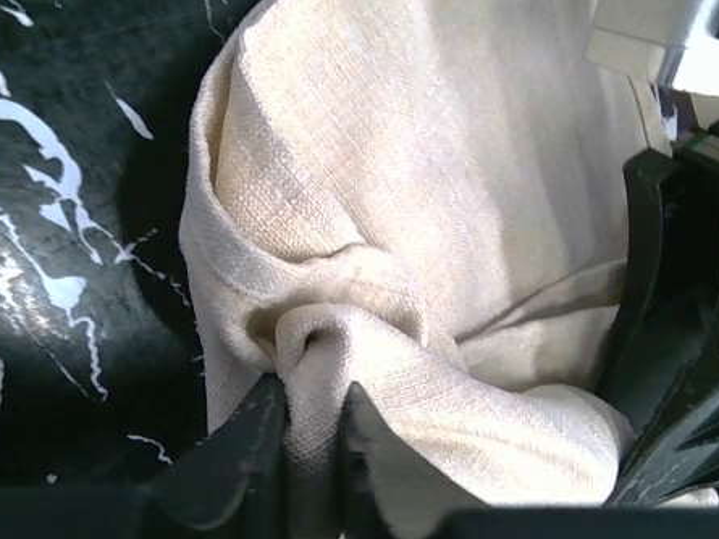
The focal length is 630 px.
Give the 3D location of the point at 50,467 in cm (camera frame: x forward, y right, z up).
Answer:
(12.4, -6.4, -4.1)

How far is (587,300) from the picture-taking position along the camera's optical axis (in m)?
0.244

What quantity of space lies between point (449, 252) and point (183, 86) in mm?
95

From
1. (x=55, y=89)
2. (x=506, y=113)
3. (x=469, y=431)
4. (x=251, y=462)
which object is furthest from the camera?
(x=506, y=113)

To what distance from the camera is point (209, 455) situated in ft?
0.308

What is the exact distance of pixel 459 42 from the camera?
20.0 cm

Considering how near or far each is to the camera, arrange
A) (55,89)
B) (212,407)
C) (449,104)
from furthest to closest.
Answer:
(449,104)
(212,407)
(55,89)

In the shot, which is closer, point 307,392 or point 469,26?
point 307,392

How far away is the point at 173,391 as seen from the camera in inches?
5.60

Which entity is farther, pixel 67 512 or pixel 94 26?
pixel 94 26

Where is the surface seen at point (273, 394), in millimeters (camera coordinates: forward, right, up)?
(130, -18, -26)

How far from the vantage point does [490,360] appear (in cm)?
20.9

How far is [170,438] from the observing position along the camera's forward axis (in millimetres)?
142

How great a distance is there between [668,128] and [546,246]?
0.122 m

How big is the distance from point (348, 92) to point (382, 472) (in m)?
0.110

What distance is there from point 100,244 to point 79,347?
0.022 metres

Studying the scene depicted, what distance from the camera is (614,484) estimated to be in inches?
8.57

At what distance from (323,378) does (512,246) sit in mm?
114

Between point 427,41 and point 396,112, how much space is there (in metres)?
0.025

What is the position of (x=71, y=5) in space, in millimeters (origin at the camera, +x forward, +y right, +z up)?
(126, -58, 53)

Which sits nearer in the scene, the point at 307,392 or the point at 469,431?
the point at 307,392

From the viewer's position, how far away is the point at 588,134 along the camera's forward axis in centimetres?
25.5

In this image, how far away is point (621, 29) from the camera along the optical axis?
6.93 inches
